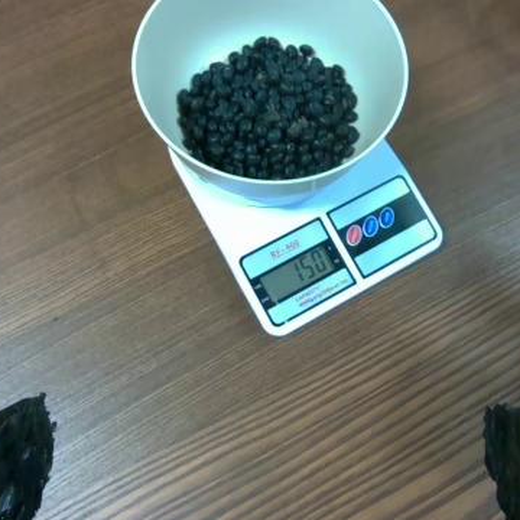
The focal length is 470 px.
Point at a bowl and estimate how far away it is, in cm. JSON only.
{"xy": [194, 31], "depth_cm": 32.2}
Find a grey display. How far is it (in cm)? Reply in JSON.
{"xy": [309, 267], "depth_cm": 33.4}
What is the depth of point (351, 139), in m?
0.327
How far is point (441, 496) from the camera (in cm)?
31.4
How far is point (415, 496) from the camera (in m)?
0.313
